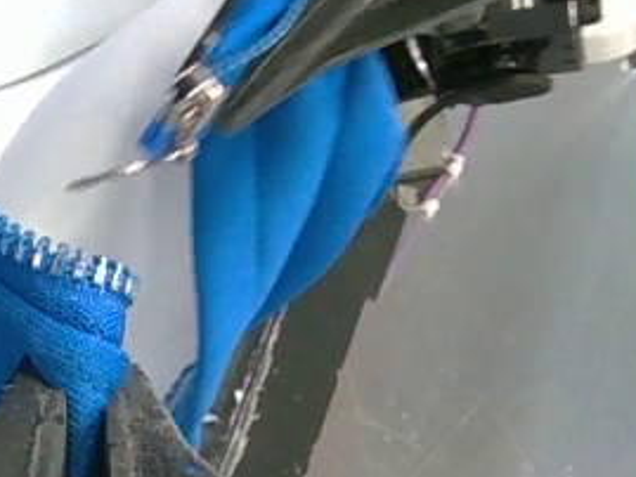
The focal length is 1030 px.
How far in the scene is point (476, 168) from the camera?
2.306ft

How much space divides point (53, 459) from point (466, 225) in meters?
0.602

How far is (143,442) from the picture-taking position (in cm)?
10.2

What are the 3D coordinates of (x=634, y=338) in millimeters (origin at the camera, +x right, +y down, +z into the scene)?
(231, 76, 834)

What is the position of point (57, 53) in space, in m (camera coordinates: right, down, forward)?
(-0.079, -0.057, 0.303)

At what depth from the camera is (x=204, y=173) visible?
0.251 m

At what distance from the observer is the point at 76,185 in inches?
11.07

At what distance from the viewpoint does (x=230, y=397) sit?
516 mm

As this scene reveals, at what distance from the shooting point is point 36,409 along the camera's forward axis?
0.110 metres

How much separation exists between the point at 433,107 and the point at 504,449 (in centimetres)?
22.5

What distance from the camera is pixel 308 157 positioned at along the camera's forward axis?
25.0cm

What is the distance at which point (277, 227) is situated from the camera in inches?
10.03

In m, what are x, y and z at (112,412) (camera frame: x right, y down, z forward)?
(-0.023, 0.020, 0.114)

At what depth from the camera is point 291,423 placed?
1.794ft
